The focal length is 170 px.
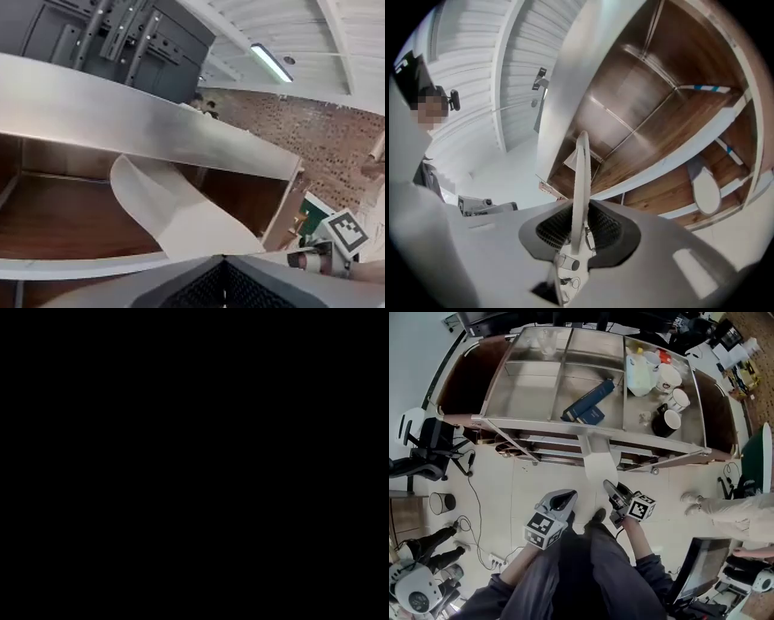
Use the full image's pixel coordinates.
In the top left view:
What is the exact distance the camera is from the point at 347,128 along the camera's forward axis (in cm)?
239.9

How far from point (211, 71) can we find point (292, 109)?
306.4cm

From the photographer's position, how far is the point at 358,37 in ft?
4.577

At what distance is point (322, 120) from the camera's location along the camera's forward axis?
9.242ft

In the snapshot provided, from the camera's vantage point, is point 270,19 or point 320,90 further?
point 320,90

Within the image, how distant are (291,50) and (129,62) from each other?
302.3cm

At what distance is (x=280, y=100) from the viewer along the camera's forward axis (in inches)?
144.39

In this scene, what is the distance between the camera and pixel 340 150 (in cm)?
245.1

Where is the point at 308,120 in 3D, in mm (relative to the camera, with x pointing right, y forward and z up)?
(2324, 3060, 740)

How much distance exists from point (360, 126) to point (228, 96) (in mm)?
3628

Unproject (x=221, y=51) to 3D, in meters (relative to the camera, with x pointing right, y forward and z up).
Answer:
(0.614, 3.791, 2.418)

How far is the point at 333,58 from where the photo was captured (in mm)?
2085

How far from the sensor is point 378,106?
6.481 ft

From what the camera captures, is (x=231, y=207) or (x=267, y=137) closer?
(x=231, y=207)

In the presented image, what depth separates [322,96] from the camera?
113.20 inches

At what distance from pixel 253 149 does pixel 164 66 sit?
77.2 centimetres

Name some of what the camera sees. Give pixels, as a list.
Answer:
- slipper (179, 215)
